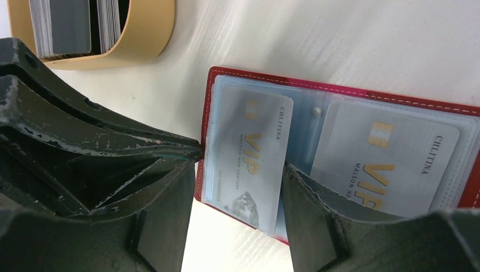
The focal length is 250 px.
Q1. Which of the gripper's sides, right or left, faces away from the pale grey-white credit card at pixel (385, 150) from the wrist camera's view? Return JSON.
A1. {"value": "left"}

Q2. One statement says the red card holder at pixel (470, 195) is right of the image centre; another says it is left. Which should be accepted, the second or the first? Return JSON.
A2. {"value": "the first"}

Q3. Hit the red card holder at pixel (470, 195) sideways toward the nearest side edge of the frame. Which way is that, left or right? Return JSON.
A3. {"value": "right"}

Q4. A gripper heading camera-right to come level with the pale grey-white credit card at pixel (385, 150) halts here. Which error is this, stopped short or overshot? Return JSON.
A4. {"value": "stopped short"}

